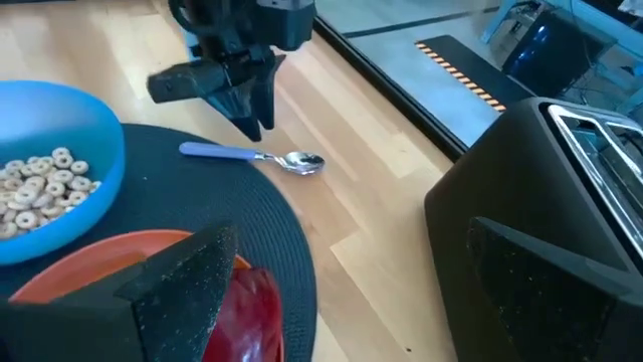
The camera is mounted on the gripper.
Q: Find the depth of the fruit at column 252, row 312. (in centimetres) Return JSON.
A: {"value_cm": 21.6}
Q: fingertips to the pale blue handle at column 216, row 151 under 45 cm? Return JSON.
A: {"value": true}
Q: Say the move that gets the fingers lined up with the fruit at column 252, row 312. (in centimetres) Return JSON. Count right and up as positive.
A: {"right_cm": -5.5, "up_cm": -10.1}
